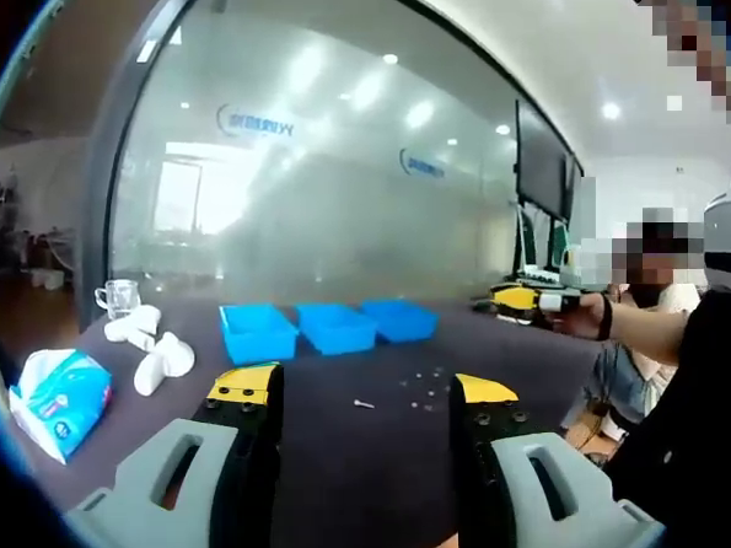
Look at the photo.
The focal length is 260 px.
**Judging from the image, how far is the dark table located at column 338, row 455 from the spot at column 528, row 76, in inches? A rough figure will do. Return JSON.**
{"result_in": 98}

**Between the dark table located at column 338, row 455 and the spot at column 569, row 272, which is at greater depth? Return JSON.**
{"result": "spot at column 569, row 272"}

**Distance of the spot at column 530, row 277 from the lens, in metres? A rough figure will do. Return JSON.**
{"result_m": 0.76}

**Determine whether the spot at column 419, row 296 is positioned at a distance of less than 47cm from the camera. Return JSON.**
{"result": false}

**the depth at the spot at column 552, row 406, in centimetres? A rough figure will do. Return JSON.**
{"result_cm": 27}

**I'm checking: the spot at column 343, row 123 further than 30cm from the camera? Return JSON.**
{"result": true}

